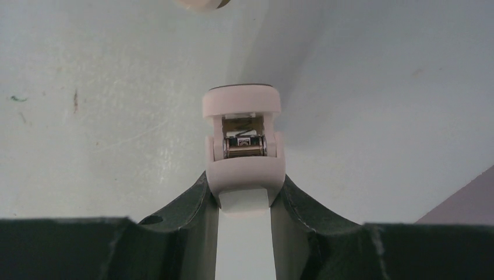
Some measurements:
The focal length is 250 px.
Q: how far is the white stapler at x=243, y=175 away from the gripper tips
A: 67 mm.
